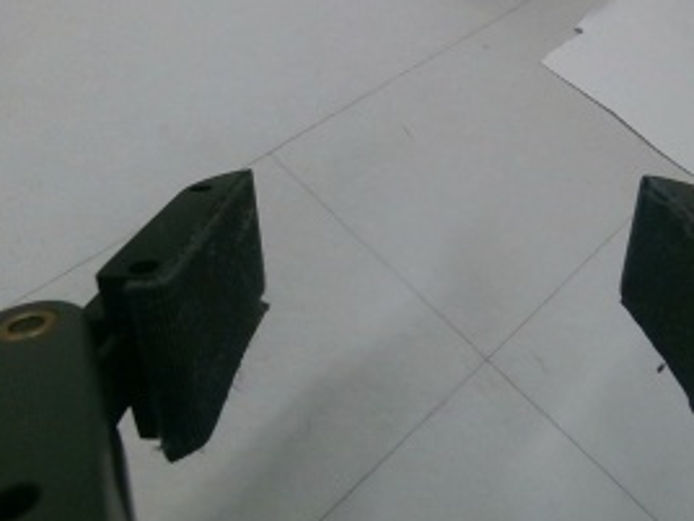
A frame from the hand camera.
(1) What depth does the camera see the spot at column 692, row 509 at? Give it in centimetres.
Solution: about 12.1 centimetres
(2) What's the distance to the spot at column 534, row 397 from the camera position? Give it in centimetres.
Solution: about 13.5 centimetres
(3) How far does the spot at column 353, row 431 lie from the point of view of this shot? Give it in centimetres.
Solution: about 13.1 centimetres
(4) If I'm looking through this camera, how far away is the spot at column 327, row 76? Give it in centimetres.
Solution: about 19.6 centimetres
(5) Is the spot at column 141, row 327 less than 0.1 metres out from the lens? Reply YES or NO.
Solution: YES
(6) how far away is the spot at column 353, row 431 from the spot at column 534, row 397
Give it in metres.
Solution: about 0.045 metres
